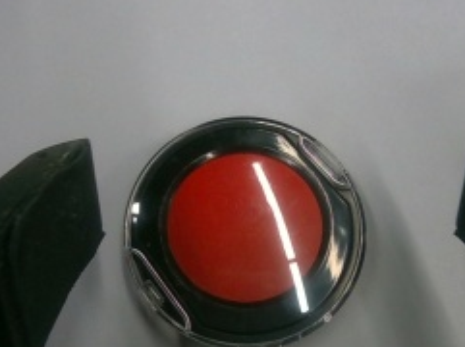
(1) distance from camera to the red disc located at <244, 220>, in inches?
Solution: The camera is 4.2 in from the red disc located at <244, 220>.
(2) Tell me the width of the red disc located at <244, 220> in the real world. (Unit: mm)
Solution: Maybe 39 mm.
